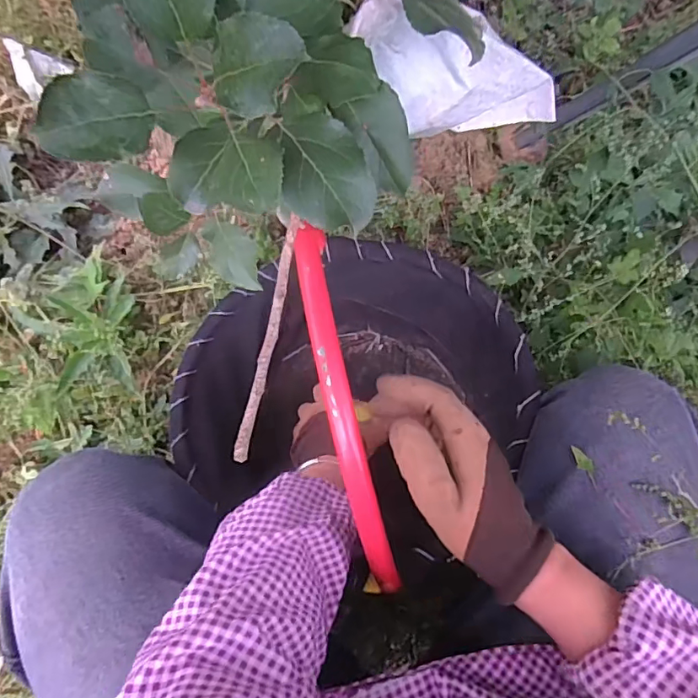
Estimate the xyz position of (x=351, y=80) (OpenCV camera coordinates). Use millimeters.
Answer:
(1, -128, 237)

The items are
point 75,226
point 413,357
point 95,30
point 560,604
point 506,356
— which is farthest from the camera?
point 75,226

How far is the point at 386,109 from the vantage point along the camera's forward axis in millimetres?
251

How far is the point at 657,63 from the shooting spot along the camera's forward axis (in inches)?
21.22

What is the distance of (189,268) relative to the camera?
1.903ft

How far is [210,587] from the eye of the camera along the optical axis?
346mm

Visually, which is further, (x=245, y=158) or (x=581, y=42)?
(x=581, y=42)

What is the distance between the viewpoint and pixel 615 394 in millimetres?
460

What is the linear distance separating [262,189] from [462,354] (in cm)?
46.1

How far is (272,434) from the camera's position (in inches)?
25.46

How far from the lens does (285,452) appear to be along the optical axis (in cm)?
64.0

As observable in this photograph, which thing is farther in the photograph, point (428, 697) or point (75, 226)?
point (75, 226)

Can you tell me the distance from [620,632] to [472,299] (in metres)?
0.358

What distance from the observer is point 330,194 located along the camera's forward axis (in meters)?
0.232

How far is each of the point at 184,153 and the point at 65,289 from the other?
1.854ft

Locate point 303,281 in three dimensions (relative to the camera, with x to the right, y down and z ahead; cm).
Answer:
(-3.4, -5.1, 38.2)

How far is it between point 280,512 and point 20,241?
66.2 centimetres

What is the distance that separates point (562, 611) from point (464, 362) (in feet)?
1.148

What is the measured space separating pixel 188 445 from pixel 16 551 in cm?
16.9

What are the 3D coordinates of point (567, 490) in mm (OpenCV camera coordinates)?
(194, 124, 442)

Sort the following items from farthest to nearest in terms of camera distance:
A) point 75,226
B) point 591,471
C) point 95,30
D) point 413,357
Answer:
point 75,226, point 413,357, point 591,471, point 95,30

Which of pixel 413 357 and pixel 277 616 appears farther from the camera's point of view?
pixel 413 357

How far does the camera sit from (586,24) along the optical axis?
87.4cm
